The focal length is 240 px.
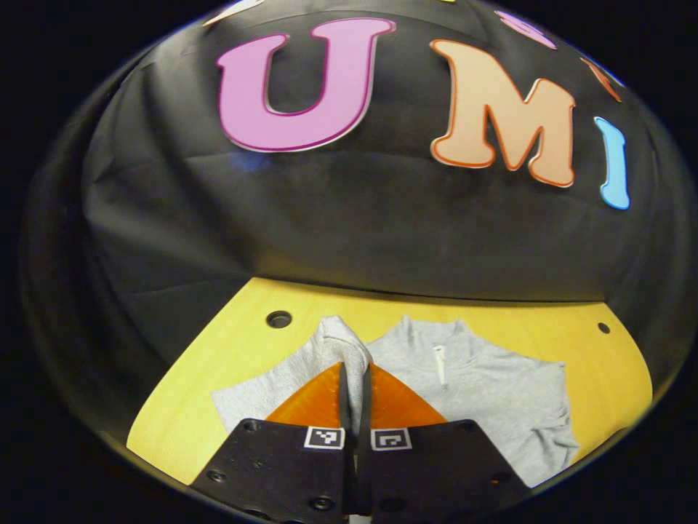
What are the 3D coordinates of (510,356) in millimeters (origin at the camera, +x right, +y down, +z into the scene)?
(263, 177, 285)

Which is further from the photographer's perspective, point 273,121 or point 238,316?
point 238,316

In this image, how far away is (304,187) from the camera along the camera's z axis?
0.367 meters

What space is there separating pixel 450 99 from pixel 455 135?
0.075 metres

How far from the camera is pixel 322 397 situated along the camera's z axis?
0.301 feet

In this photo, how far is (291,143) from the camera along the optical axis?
1.043 ft

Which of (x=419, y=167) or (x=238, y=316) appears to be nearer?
(x=419, y=167)

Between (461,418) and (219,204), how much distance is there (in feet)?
1.848

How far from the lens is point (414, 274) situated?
17.55 inches

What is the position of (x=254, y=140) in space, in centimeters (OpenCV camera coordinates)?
(-15.8, -22.8, 31.3)

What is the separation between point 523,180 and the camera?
307mm

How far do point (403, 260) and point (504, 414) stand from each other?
35.6cm

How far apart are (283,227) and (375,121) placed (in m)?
0.264

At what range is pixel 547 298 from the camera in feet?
1.361

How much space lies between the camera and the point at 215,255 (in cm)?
46.0

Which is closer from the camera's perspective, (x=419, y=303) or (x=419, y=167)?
(x=419, y=167)

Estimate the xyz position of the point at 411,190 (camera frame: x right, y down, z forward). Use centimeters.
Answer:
(10.1, -13.4, 35.7)

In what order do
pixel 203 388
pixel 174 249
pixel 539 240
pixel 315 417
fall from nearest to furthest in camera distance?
pixel 315 417 < pixel 203 388 < pixel 539 240 < pixel 174 249

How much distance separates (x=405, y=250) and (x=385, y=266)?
0.054 metres

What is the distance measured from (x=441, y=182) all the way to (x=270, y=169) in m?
0.287

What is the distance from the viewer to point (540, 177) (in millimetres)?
294

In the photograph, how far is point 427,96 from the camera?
25.9 cm

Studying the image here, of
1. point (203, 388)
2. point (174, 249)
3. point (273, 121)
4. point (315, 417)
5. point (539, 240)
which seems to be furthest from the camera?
point (174, 249)
